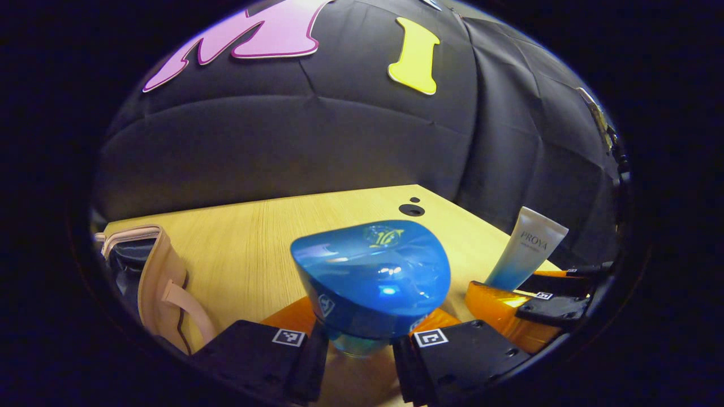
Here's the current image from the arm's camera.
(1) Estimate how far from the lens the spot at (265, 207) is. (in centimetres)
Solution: 31.0 cm.
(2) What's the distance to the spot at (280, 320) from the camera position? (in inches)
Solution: 3.1 in.
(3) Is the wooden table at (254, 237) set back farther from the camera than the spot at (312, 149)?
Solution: No.
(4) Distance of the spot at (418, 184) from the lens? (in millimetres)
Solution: 497 mm.
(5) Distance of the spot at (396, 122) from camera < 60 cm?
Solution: Yes.
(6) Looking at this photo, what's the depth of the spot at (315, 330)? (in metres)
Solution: 0.074 m.
